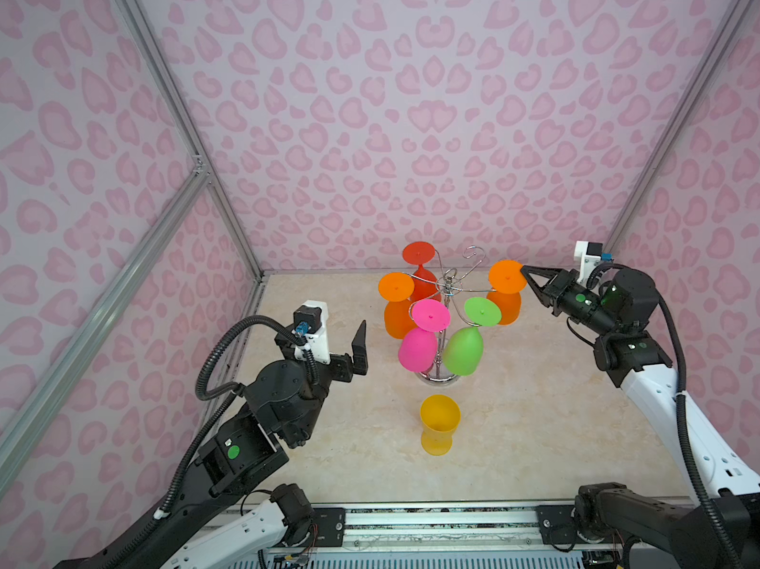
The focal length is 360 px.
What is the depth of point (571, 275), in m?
0.62
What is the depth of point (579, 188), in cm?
103.5
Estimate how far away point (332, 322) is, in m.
1.09
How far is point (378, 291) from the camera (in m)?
0.74
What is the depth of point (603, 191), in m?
1.04
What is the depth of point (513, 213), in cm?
110.1
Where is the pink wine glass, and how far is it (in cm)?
(418, 350), 76.7 cm
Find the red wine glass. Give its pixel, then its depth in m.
(419, 253), 0.815 m
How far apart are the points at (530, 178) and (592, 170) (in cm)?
16.6
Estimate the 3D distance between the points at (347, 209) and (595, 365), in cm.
79.8
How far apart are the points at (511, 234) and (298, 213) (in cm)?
67.2
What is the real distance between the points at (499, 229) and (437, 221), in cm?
20.4
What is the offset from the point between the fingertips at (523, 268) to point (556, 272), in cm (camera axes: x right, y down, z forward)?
4.6, 1.0, -4.7
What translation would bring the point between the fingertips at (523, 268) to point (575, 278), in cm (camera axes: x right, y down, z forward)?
6.6, 2.4, -8.3
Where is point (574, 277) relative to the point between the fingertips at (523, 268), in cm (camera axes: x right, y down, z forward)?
5.9, 2.3, -9.2
